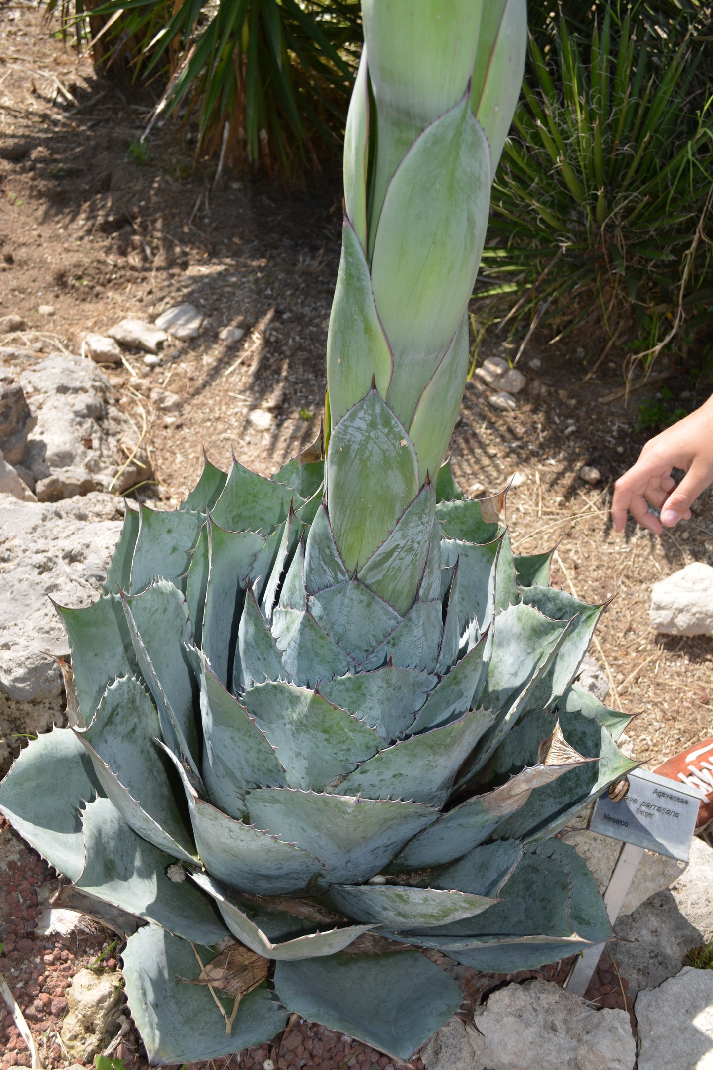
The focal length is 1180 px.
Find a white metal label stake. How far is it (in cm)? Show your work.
Position in the image: (639, 831)
Edge pixels: (571, 990), (667, 780)
Span in pixels = √((667 - 571)² + (990 - 780)²) = 231 px
Real span ≈ 24.6 cm
Distance from the camera = focal length · real span / span in pixels = 1180 · 24.6 / 231 = 125.7 cm
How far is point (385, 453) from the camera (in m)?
0.933
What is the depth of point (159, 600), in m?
1.107
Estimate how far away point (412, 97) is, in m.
0.809
